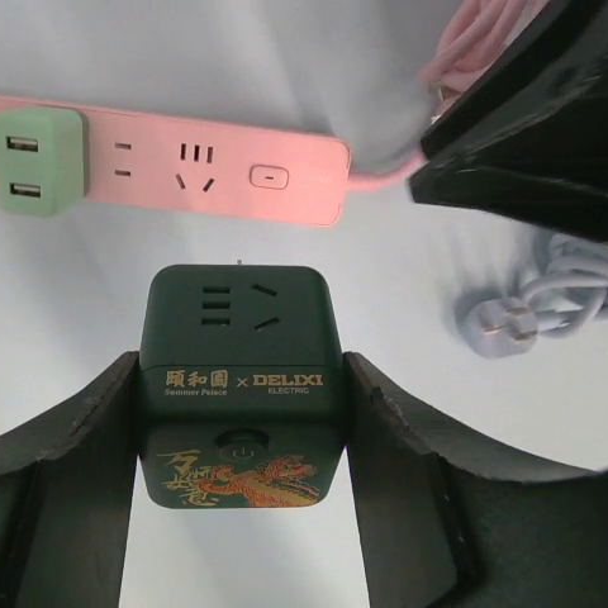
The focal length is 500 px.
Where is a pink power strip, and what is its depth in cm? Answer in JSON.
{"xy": [151, 161], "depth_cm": 25.0}
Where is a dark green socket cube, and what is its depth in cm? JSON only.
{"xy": [243, 405], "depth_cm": 12.0}
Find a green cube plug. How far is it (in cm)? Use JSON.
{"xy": [38, 139], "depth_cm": 21.7}
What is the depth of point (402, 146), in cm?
26.5
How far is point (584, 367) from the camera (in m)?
0.312
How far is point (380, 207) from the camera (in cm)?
27.6
